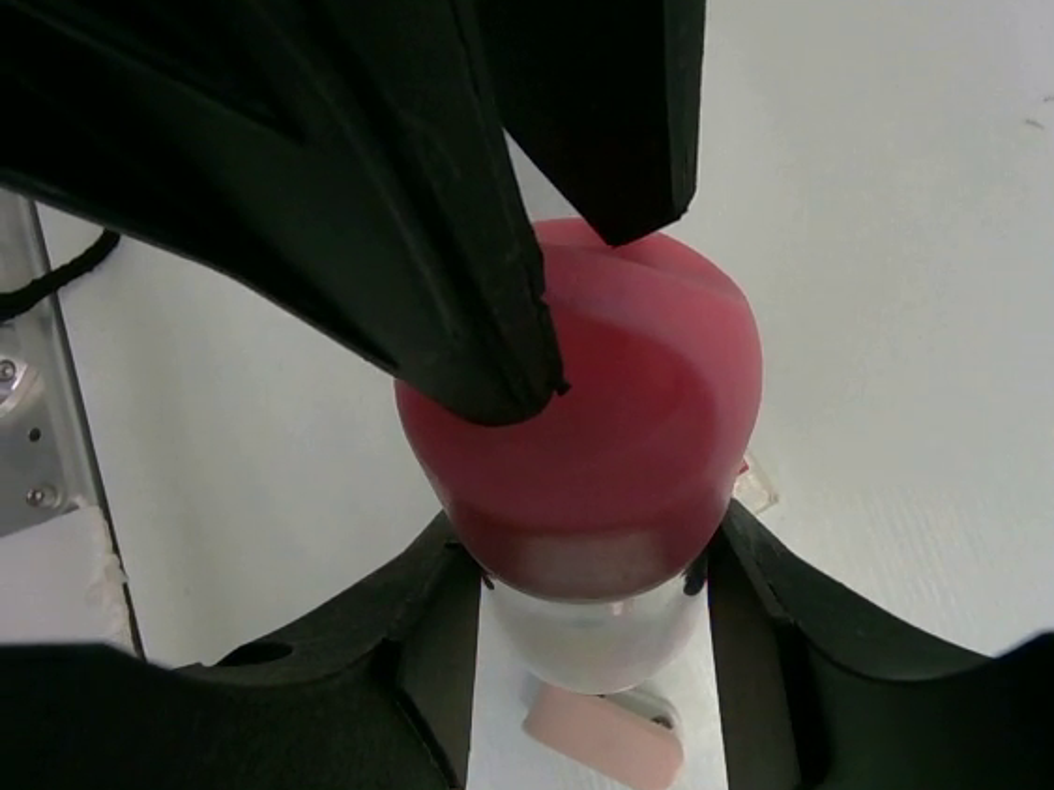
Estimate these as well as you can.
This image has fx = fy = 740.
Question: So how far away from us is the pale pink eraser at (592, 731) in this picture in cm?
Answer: 28.1cm

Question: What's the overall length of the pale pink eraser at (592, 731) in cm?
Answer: 6.1cm

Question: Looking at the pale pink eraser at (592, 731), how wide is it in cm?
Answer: 2.5cm

